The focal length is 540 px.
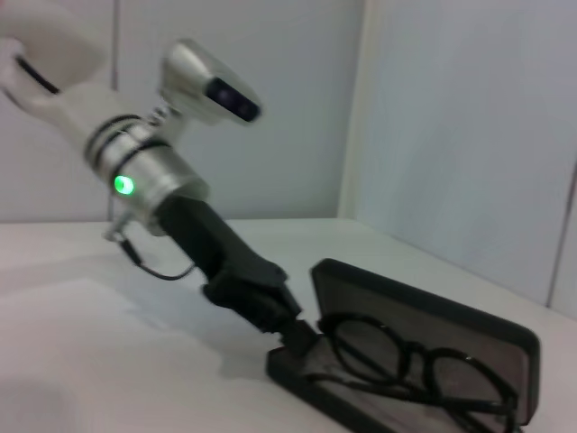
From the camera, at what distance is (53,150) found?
2.260ft

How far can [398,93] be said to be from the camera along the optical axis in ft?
2.51

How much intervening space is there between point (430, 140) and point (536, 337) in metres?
0.46

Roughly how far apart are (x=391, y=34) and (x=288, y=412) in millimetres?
584

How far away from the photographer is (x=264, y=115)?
80.0cm

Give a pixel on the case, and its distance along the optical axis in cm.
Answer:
(505,338), 29.9 cm

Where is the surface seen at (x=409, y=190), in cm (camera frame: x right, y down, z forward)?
(16.0, -4.0, 76.3)

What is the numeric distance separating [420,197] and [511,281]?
17.7 cm

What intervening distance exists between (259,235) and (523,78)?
0.38 meters

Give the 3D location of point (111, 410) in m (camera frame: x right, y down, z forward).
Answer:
(-0.111, 0.116, 0.333)

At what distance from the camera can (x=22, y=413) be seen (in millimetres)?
321

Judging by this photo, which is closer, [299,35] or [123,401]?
[123,401]

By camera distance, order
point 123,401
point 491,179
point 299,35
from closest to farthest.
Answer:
1. point 123,401
2. point 491,179
3. point 299,35

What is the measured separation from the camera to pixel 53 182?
70.1 centimetres

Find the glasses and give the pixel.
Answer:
[405,358]

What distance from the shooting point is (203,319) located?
1.554 ft

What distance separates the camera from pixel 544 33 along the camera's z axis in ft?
1.83

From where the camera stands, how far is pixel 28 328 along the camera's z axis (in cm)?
42.5

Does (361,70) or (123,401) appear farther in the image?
(361,70)
